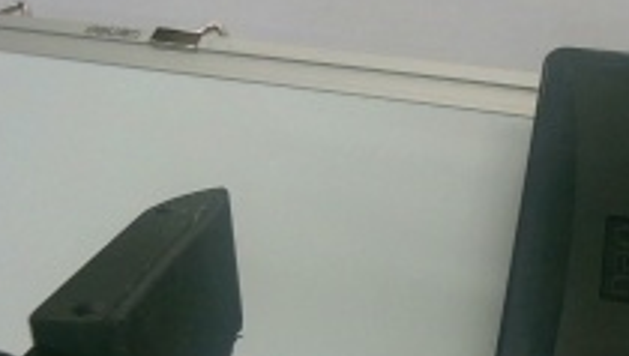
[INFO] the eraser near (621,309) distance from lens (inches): 5
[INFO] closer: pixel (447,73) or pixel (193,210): pixel (193,210)
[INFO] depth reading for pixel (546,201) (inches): 6
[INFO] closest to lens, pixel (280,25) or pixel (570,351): pixel (570,351)
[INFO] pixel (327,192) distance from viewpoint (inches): 8
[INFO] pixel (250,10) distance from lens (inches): 11
